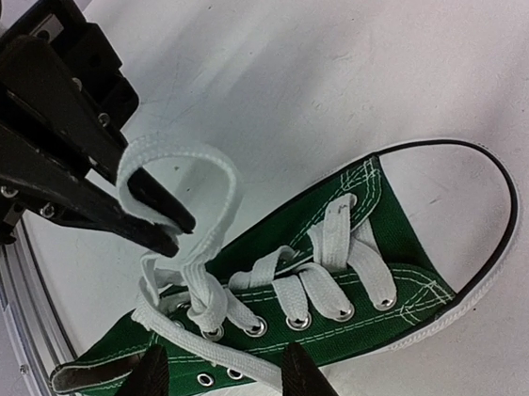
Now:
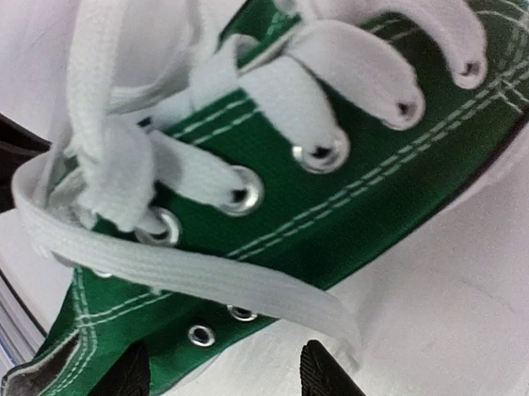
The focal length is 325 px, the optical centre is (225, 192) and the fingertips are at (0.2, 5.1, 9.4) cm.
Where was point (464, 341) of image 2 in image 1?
out of view
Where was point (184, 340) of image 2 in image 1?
[194, 379]
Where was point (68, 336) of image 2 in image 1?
[121, 355]
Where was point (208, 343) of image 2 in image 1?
[207, 384]
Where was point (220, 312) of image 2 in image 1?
[225, 370]
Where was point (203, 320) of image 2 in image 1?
[211, 373]
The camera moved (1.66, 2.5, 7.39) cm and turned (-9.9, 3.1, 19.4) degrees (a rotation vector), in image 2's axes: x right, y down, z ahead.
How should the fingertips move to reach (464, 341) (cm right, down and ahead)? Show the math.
Match in image 1: out of view, so can't triangulate
Depth: about 8.0 cm
Right of the camera: about 8.0 cm
Down from the camera: about 5.0 cm
Offset = (right, down, depth) - fingertips = (8.0, 5.0, 8.0) - (0.2, 5.1, 9.4) = (7.8, -0.1, -1.4) cm
Would the fingertips close on that exact spot? no
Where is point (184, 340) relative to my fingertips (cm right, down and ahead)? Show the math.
Match in image 1: (194, 379)
Lens distortion: too large to triangulate
Depth: about 8.4 cm
Right of the camera: about -1.2 cm
Down from the camera: about 4.1 cm
Offset = (right, down, depth) - fingertips = (-1.2, 4.1, 8.4) - (0.2, 5.1, 9.4) = (-1.4, -1.0, -1.0) cm
Would the fingertips close on that exact spot? maybe
